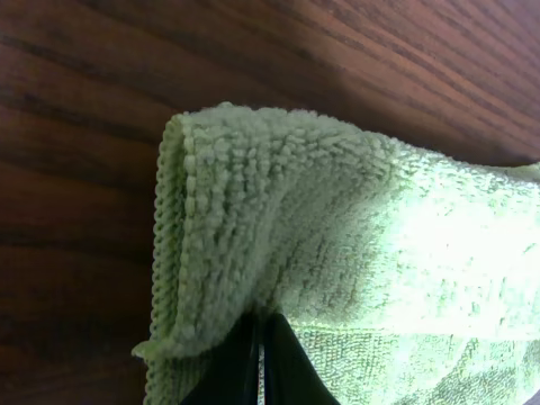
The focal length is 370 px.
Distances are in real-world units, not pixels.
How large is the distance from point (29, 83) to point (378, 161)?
83 mm

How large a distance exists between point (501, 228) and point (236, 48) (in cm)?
12.5

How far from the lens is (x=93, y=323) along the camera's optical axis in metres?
0.077

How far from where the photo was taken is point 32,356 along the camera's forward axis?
7.1 cm

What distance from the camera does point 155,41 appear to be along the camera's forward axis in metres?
0.076

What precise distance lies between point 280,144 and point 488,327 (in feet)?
0.469

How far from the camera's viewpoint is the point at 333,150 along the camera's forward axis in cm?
9.3

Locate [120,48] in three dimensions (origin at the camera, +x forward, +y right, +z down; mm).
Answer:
(72, -30, -31)

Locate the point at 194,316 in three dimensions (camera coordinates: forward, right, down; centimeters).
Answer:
(8.0, -1.7, 2.5)

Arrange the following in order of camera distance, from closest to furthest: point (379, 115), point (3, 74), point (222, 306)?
point (3, 74) < point (222, 306) < point (379, 115)

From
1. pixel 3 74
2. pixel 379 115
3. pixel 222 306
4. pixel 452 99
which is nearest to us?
pixel 3 74

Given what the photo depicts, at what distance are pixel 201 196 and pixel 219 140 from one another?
13mm

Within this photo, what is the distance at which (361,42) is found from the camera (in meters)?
0.109

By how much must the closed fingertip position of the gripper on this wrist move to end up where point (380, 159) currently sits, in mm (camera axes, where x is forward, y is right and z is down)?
(7, 35, -46)

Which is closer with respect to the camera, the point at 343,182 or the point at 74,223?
the point at 74,223

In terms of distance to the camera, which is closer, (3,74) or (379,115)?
(3,74)

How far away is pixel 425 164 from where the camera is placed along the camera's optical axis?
0.373ft

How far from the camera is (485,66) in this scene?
0.149 m

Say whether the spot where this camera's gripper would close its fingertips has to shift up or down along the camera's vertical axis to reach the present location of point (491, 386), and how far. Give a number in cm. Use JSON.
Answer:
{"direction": "down", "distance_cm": 5.3}

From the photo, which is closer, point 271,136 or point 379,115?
point 271,136

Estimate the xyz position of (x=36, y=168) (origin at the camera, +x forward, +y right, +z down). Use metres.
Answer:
(0.067, -0.044, -0.006)

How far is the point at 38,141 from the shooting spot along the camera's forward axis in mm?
67

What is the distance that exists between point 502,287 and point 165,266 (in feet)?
0.510

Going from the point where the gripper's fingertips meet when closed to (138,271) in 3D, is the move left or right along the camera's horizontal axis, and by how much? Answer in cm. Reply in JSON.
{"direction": "left", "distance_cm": 2.5}

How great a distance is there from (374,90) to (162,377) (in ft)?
0.326

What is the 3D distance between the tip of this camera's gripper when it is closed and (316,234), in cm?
3.1

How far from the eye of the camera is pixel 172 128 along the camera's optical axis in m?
0.078
